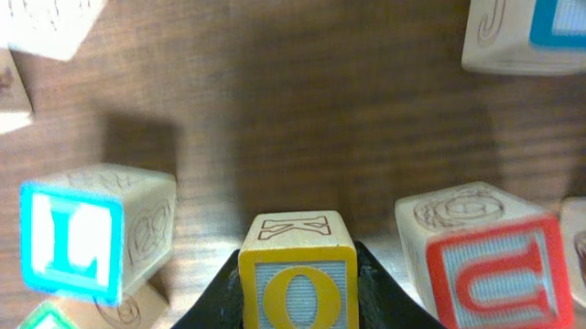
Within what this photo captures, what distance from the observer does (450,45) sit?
9.0 centimetres

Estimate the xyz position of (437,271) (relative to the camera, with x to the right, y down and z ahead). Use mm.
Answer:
(35, 26, 70)

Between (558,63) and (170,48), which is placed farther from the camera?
(170,48)

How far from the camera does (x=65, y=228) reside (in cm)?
7.9

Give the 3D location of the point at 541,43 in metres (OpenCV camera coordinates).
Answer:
(0.052, -0.025, 0.061)

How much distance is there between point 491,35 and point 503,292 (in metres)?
0.063

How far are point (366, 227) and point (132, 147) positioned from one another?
0.087 metres

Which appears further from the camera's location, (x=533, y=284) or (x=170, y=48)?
(x=170, y=48)

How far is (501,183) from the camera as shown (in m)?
0.095

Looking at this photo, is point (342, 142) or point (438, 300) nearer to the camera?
point (438, 300)

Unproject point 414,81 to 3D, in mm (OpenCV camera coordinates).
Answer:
(39, -26, 93)

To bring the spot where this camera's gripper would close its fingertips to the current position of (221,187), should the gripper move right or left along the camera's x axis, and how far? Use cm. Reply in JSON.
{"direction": "left", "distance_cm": 2.4}

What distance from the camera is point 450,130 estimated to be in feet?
0.309

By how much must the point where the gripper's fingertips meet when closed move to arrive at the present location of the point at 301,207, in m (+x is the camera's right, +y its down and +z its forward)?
(0.004, -0.019, 0.008)

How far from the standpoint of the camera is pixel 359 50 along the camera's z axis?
0.306 ft

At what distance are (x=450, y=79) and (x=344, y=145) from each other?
38 millimetres

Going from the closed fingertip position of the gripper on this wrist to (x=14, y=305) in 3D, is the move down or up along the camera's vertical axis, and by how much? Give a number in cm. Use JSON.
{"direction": "down", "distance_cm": 2.4}

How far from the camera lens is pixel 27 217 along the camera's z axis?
8.0 cm

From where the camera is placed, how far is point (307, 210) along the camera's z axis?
0.103 metres

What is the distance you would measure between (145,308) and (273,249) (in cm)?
6.3

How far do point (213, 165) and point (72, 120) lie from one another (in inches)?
2.14

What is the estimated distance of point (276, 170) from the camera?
102mm

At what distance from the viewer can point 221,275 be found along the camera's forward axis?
0.248 feet

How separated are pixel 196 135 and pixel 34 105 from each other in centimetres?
6.2

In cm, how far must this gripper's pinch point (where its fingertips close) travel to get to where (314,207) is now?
2.3
